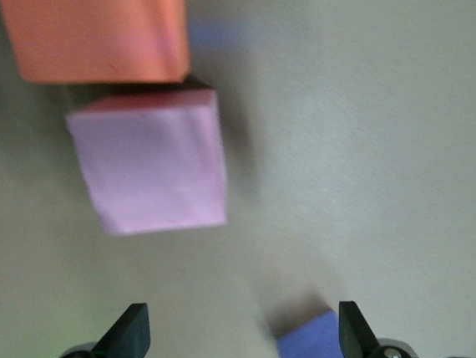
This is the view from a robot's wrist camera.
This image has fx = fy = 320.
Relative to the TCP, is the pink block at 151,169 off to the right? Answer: No.
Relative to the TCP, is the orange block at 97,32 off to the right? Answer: No.
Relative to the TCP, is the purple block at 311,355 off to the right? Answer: Yes.
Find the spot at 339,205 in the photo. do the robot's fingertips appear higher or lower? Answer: Lower.
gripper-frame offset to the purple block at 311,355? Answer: Right by 1.9 inches, down by 3.3 inches, forward by 3.2 inches.
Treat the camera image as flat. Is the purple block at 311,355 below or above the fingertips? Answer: Below.
